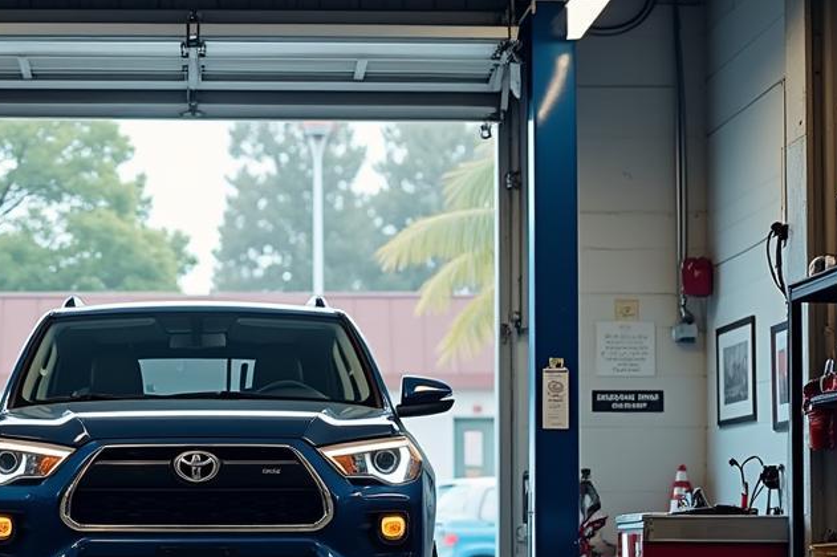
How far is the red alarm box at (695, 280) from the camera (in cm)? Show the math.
Edges: (697, 255), (697, 299)
Physical size ~ 25.7 cm
Size in pixels = 299 - 255 = 44 px
Focal length ~ 1750 px
Depth = focal length * physical size / size in pixels = 1750 * 25.7 / 44 = 1022.2 cm
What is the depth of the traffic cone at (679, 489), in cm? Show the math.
Edges: (683, 464), (675, 512)
Physical size ~ 27.7 cm
Size in pixels = sqrt((683 - 675)**2 + (512 - 464)**2) = 49 px
Depth = focal length * physical size / size in pixels = 1750 * 27.7 / 49 = 989.3 cm
